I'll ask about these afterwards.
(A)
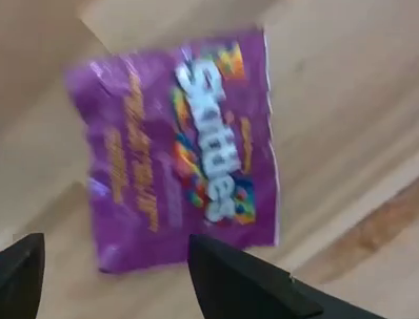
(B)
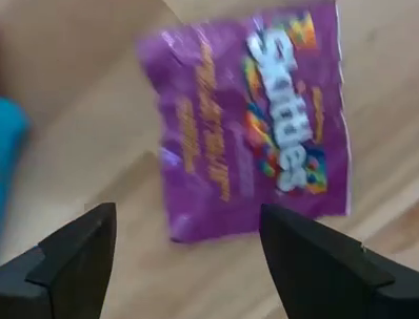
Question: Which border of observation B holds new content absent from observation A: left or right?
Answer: Left

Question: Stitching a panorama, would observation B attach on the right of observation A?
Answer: No

